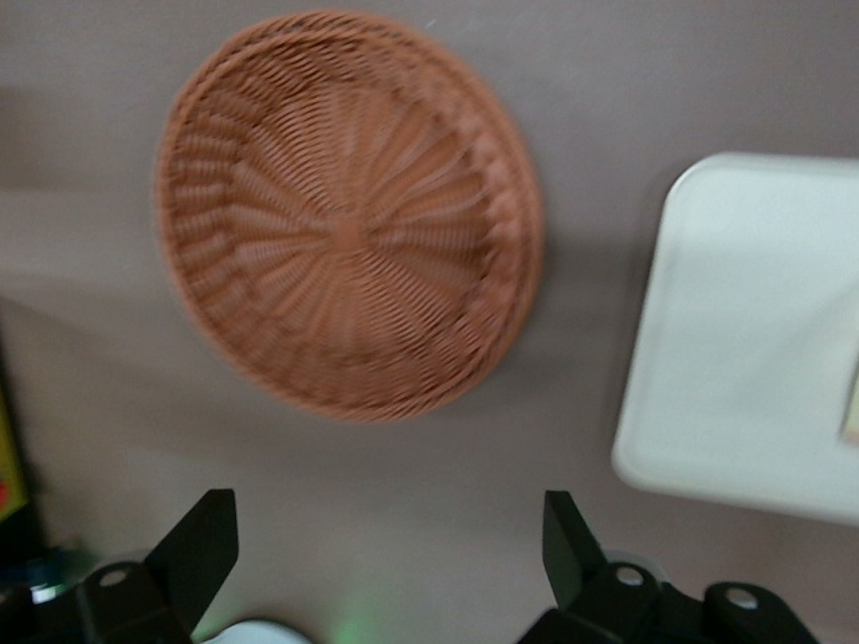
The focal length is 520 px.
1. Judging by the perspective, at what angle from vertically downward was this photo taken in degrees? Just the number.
23
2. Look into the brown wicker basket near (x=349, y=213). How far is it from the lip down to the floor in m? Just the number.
0.047
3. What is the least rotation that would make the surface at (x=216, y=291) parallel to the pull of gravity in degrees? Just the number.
31
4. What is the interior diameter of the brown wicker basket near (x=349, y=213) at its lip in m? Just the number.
0.274
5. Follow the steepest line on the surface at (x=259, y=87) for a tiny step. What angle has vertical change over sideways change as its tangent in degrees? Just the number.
59
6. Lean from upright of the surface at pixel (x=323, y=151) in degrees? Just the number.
89
